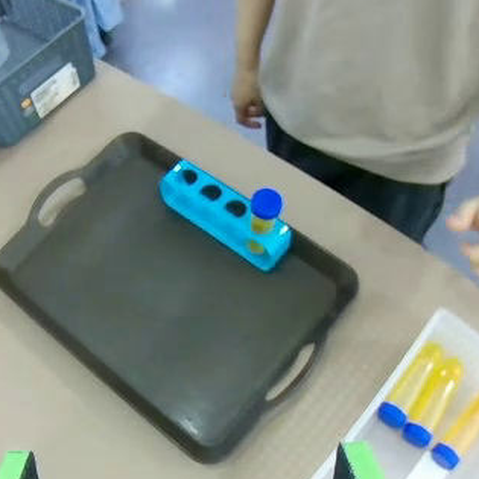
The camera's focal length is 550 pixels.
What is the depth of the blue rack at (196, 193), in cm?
68.1
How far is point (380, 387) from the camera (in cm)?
59.6
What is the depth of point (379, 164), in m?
0.720
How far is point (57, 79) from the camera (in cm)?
77.6
